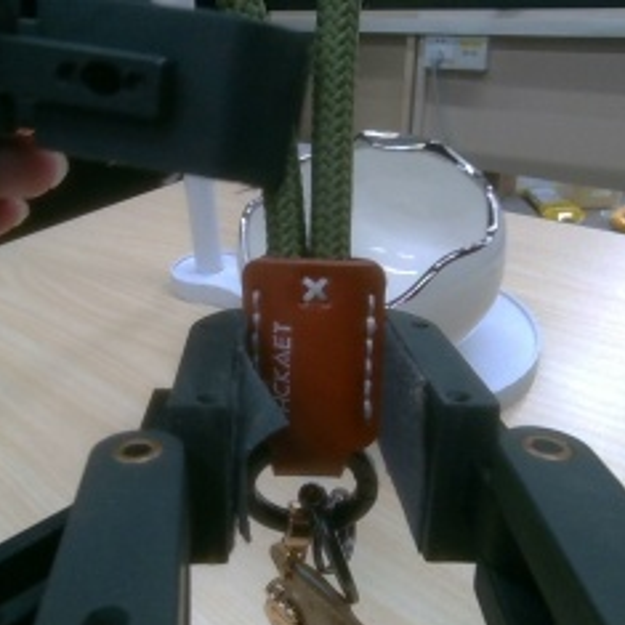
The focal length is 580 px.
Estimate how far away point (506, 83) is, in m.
1.500
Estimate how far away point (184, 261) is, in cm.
43.7
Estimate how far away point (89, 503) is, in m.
0.060
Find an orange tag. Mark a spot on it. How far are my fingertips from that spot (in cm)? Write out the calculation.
Where the fingertips would meet: pixel (302, 352), depth ~ 11.2 cm
Orange tag: pixel (315, 299), depth ~ 9.0 cm
Ahead = object depth - fingertip depth = 9.0 - 11.2 = -2.2 cm
Right of the fingertips ~ 0.0 cm
Down from the fingertips ~ -1.0 cm
Total distance = sqrt(ahead**2 + right**2 + down**2) = sqrt((-2.2)**2 + 0.0**2 + (-1.0)**2) = 2.4 cm
